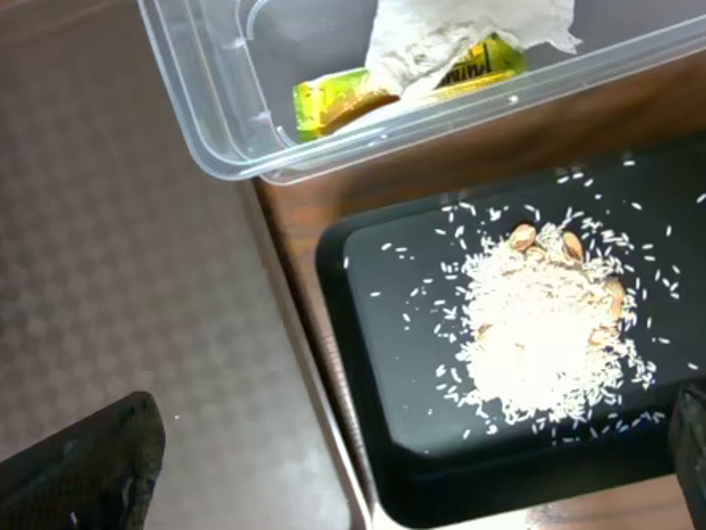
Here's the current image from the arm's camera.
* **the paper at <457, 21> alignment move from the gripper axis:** 2.7 cm to the right, 6.7 cm up
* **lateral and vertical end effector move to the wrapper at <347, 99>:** 3.5 cm to the left, 2.6 cm up
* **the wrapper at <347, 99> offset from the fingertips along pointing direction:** 22.9 cm
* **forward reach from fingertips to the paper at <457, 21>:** 23.9 cm
